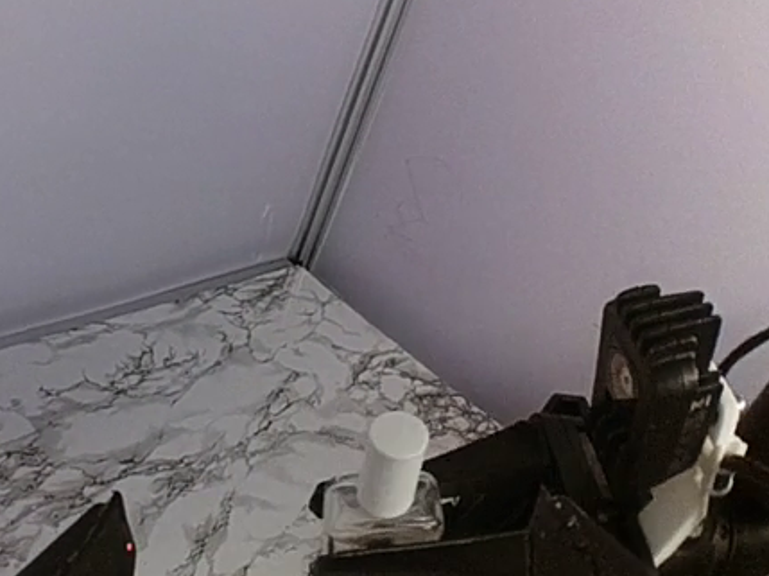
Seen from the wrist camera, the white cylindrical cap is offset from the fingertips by 1.8 cm to the right.
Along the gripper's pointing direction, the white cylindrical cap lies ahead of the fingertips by 5.0 cm.
